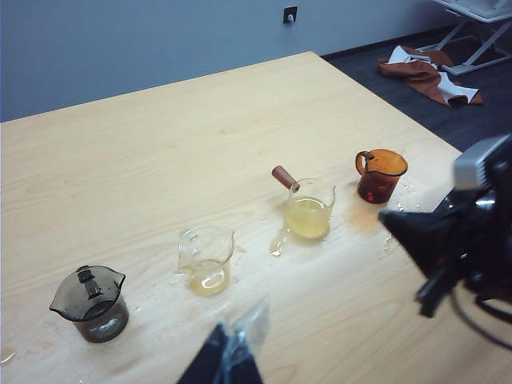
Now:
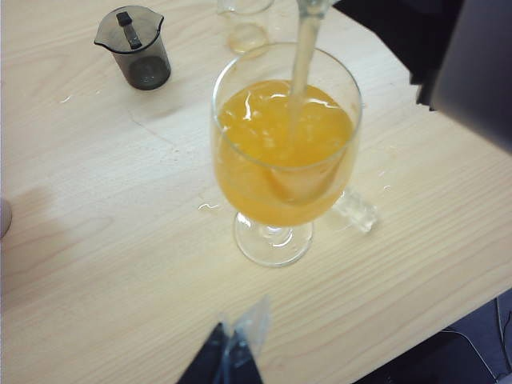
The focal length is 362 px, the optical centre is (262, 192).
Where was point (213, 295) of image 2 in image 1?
out of view
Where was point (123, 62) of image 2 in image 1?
[78, 325]
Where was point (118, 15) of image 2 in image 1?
[80, 274]
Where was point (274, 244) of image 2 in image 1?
out of view
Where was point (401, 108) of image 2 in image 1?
[363, 346]
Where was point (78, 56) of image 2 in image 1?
[32, 306]
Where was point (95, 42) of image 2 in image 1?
[51, 307]
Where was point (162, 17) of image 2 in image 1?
[123, 275]
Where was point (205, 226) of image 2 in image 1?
out of view
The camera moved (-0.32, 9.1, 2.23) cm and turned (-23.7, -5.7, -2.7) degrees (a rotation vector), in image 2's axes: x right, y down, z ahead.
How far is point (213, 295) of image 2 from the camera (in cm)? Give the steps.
Match in image 1: out of view, so can't triangulate
Depth by eye ≈ 31.8 cm
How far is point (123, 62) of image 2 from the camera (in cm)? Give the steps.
Match in image 1: (78, 325)
Lens distortion: small
With the camera's turn undone = (78, 325) rotated by (23.7, 5.7, 2.7) degrees = (128, 160)
Parallax in y = 160 - 62 = 98 px
Pixels from centre = 160 - 192 = -32 px
Depth = (focal length × move down - pixels from centre × move ahead) / parallax = (362 × 9.1 - (-32) × 2.23) / 98 = (3294.2 - (-71.36)) / 98 = 3365.56 / 98 = 34.3 cm
